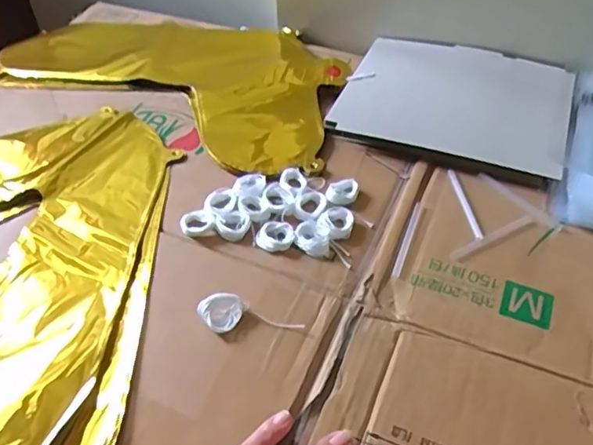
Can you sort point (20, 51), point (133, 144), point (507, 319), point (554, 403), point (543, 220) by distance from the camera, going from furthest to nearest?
point (20, 51) → point (133, 144) → point (543, 220) → point (507, 319) → point (554, 403)

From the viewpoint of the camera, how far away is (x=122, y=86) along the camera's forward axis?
64.5cm

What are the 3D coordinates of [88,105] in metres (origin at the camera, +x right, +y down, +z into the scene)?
(-0.227, -0.127, 0.621)

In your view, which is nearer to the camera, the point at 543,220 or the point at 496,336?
the point at 496,336

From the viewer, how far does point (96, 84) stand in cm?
65.4

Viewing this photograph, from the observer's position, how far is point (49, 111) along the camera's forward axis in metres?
0.610

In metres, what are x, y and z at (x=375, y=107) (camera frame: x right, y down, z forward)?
(0.077, -0.114, 0.586)

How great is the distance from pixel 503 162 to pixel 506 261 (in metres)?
0.112

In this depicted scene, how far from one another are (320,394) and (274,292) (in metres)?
0.088

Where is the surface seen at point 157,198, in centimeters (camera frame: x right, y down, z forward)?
(-12.4, -2.2, 51.0)

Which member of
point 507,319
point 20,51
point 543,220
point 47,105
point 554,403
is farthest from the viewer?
point 20,51

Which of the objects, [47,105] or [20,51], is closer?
[47,105]

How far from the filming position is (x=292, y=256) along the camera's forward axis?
465 millimetres

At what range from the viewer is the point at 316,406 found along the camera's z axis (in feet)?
1.250

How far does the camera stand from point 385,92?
23.67 inches

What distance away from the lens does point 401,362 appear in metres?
0.400

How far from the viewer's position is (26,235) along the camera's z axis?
47.1cm

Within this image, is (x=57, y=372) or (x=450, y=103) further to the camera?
(x=450, y=103)

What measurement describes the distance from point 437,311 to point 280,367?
0.397 ft

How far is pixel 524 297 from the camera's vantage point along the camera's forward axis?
439mm

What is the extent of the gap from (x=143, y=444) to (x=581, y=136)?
0.445 meters

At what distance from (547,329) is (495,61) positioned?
331 mm

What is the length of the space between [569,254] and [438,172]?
0.418ft
